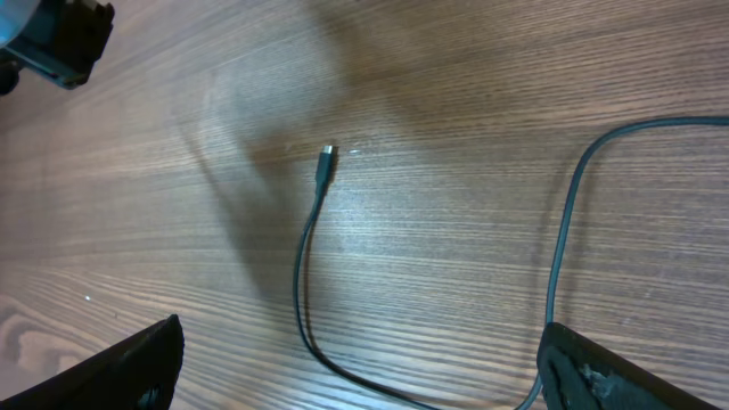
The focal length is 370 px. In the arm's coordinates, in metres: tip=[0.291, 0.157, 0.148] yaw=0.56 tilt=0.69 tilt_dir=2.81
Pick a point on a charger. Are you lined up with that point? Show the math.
Charger: pixel (324, 171)
Where the gripper would land if lowered vertically: (477, 278)
Error right in the picture ≈ -0.115 m
Error up in the picture ≈ 0.078 m
Picture right, in the arm's axes = (cos(yaw), sin(yaw)) = (cos(0.56), sin(0.56)) = (0.847, 0.531)
Picture up, in the arm's axes = (-sin(yaw), cos(yaw)) = (-0.531, 0.847)
Move = error right * picture right + error up * picture up = -0.115 * (0.847, 0.531) + 0.078 * (-0.531, 0.847) = (-0.139, 0.005) m
New position = tip + move = (0.291, 0.157) + (-0.139, 0.005) = (0.152, 0.162) m
Distance to move = sqrt((-0.139)^2 + 0.005^2) = 0.139 m
Lined up (within 0.02 m)? 0.139 >= 0.02, so no
